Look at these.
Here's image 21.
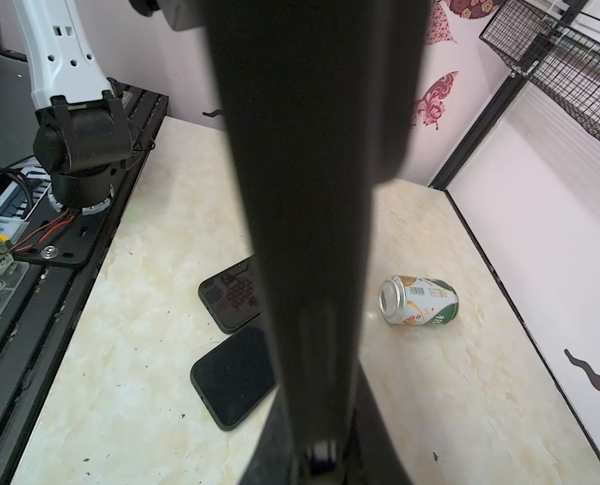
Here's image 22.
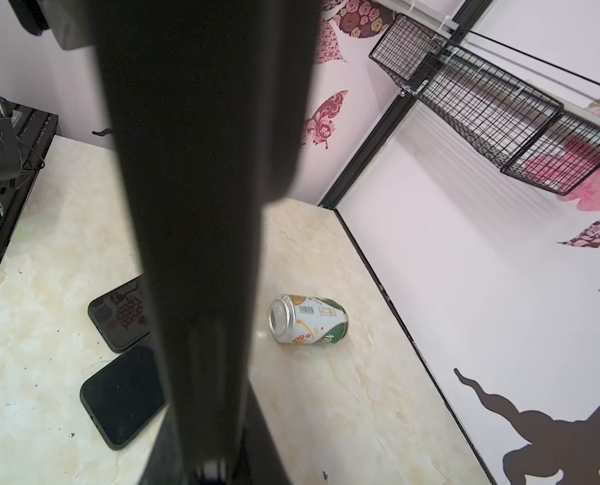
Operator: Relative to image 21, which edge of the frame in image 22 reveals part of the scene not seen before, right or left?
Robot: right
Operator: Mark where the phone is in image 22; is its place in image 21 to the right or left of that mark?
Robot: right
